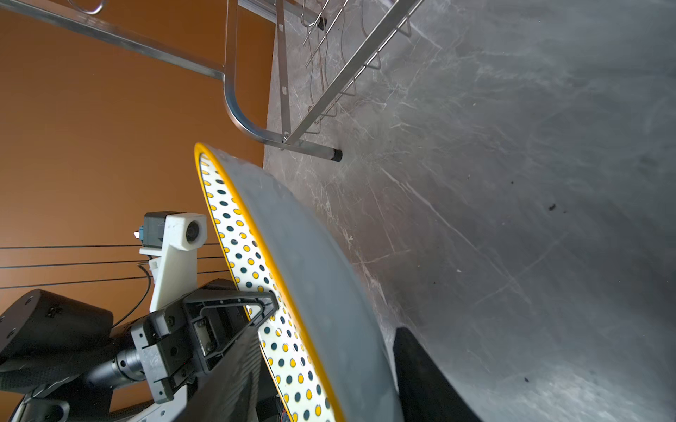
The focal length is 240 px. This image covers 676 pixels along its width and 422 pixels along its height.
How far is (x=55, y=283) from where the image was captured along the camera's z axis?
0.489 meters

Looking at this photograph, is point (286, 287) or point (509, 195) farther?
point (509, 195)

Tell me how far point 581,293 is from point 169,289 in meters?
0.301

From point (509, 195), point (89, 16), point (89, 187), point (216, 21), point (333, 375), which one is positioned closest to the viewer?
point (333, 375)

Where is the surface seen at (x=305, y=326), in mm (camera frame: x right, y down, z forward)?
(-7, 31, 63)

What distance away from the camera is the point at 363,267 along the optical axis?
278 millimetres

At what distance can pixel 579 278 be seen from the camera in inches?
5.17

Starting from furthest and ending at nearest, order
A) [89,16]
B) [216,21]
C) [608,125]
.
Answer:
[216,21] > [89,16] > [608,125]

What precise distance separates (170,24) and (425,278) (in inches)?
28.65

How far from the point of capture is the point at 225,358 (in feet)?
0.249

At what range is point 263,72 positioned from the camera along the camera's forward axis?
67.3 cm

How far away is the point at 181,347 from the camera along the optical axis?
0.197 meters

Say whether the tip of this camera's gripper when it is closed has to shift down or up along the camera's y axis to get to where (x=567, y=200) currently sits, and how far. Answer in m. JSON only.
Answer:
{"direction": "up", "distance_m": 0.052}

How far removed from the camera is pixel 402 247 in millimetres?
233

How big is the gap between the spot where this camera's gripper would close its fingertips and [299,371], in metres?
0.145

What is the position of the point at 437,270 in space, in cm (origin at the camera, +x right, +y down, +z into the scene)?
(9.1, 5.3, 20.1)

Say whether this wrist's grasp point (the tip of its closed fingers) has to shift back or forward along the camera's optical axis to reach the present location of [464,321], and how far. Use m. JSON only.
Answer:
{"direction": "forward", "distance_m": 0.086}

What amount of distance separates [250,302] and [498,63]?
265 millimetres

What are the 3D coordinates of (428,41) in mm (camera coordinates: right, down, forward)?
(93, -143, 223)

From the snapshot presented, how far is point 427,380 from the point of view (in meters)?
0.068

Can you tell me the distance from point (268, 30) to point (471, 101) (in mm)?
682

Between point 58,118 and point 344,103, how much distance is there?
1.882ft

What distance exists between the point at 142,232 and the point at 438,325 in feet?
0.898

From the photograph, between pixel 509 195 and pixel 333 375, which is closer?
pixel 333 375

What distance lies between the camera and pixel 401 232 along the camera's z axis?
0.235 m

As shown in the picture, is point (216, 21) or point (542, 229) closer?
point (542, 229)

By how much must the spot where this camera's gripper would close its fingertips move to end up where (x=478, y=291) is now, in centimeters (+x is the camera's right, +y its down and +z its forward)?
(11.0, 0.9, 7.9)
